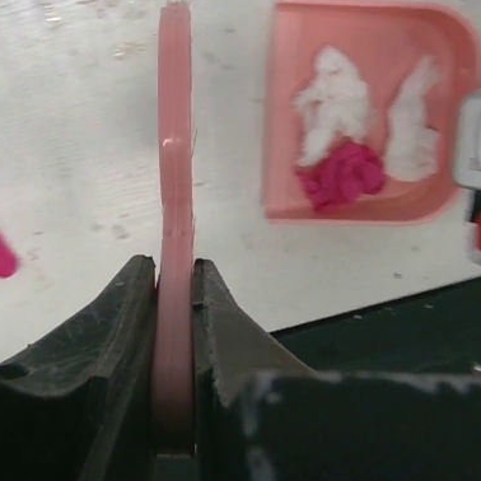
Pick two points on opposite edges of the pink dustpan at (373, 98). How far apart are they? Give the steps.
True span ≈ 15.0 cm
Edge pixels: (370, 221), (377, 1)
Span in pixels = √((377 - 370)² + (221 - 1)²) = 220 px
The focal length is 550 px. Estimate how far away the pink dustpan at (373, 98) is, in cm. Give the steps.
Depth = focal length × true span / span in pixels = 550 × 15.0 / 220 = 37.5 cm
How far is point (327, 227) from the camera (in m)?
0.404
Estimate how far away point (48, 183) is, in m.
0.373
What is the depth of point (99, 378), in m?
0.066
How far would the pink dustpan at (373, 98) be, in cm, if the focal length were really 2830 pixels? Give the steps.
Depth = focal length × true span / span in pixels = 2830 × 15.0 / 220 = 193.0 cm
